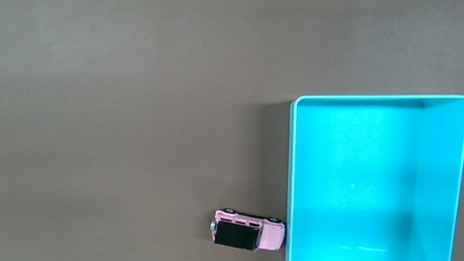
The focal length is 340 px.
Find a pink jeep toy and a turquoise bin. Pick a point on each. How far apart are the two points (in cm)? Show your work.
Pink jeep toy: at (233, 228), depth ≈ 53.6 cm
Turquoise bin: at (375, 165), depth ≈ 54.9 cm
Offset in the image plane ≈ 24.9 cm
Depth offset = 54.9 - 53.6 = 1.3 cm
Total distance = √(offset in the image plane² + depth offset²) = √(24.9² + 1.3²) = 24.9 cm
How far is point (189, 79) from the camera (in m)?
0.538
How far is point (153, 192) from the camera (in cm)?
57.6
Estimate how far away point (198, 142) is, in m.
0.556
